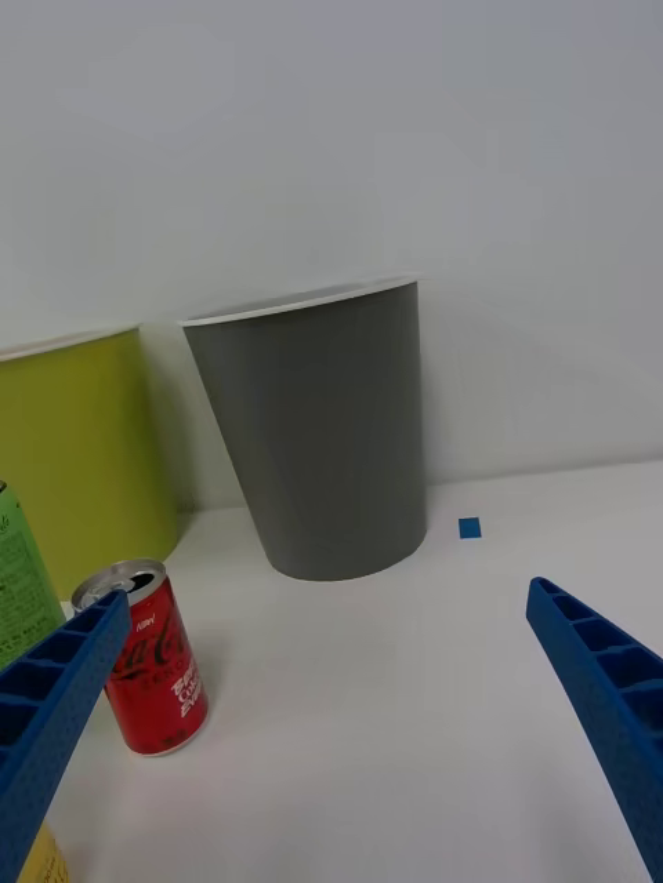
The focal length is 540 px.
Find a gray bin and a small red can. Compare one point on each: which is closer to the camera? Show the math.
Gray bin: pixel (321, 424), depth ≈ 40.4 cm
Small red can: pixel (158, 691), depth ≈ 30.1 cm
Depths: 30.1 < 40.4
Closer to the camera: small red can
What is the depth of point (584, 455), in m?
0.579
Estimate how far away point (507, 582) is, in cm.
41.3
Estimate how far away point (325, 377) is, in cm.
38.9
